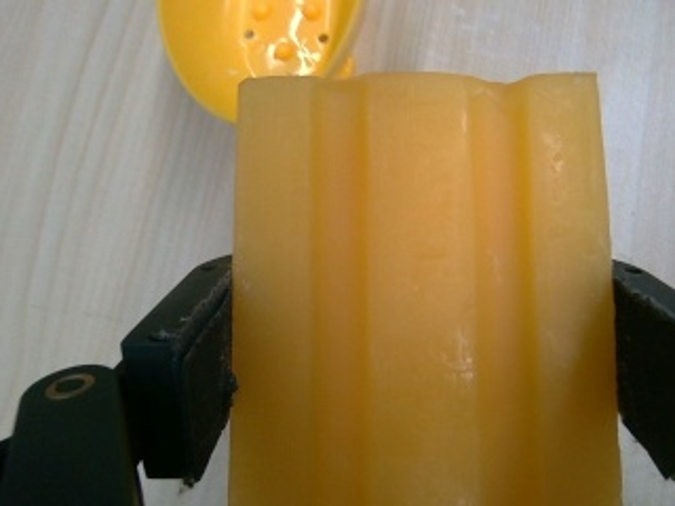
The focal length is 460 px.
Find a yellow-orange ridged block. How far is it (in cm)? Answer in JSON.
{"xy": [425, 344], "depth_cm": 7.6}
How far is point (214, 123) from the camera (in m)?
0.213
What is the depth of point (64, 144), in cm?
21.7
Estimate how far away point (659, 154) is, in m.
0.197
